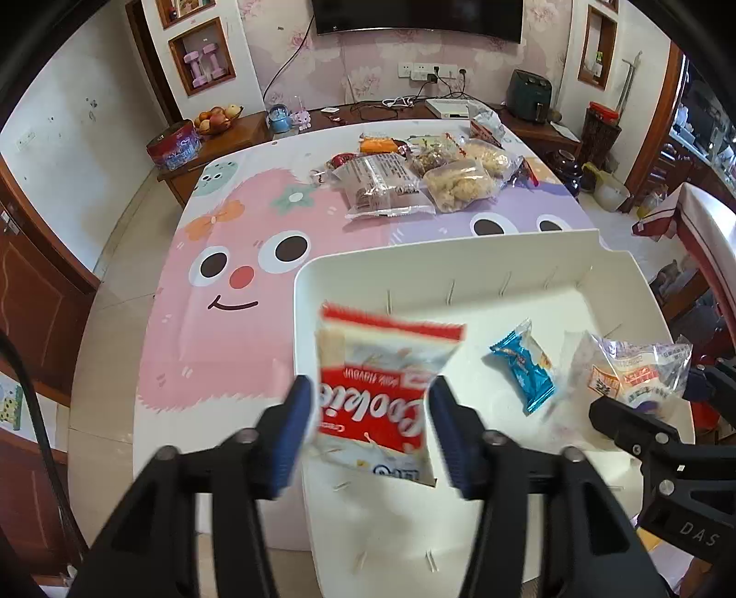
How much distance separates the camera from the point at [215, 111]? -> From the viewpoint of this photo, the point at [215, 111] is 938 millimeters away.
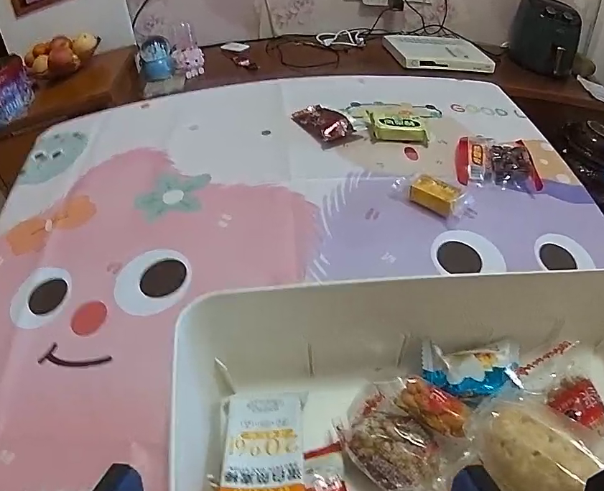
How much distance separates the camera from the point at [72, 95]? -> From the viewpoint of this photo, the point at [72, 95] is 1089 millimeters away.
